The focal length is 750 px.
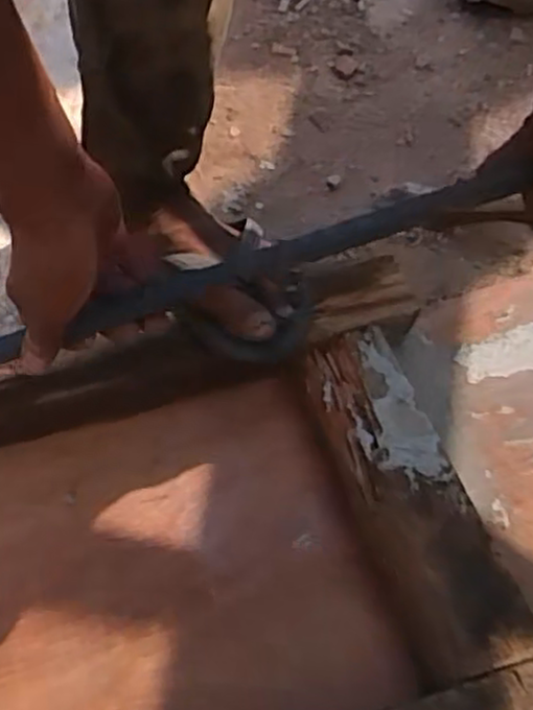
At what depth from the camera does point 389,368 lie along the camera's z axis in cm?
62.4

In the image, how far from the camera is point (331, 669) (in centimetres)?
51.8

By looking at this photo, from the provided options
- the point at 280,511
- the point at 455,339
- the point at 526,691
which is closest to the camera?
the point at 526,691

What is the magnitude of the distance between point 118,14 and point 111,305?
18.9 centimetres

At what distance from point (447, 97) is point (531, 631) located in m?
0.552

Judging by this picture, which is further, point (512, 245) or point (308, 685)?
point (512, 245)

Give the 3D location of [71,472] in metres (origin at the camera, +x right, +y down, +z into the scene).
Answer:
(-0.162, 0.097, 0.601)

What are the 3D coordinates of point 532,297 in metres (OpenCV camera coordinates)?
(0.233, -0.052, 0.719)

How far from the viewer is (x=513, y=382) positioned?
0.674 metres

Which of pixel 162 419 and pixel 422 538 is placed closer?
pixel 422 538

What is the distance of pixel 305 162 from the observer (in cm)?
79.4

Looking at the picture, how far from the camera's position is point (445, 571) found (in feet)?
1.774

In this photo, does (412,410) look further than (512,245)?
No

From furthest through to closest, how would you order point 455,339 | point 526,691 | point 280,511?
point 455,339, point 280,511, point 526,691

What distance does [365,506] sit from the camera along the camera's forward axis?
57.3cm

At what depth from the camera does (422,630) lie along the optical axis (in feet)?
1.743

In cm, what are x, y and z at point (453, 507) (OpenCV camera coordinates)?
(12.9, 10.9, 56.1)

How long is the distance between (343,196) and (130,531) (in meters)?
0.398

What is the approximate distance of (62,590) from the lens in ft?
1.818

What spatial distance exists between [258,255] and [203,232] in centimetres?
5.0

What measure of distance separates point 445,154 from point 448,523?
40.7cm

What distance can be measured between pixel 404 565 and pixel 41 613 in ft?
0.875

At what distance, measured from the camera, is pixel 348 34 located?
864mm
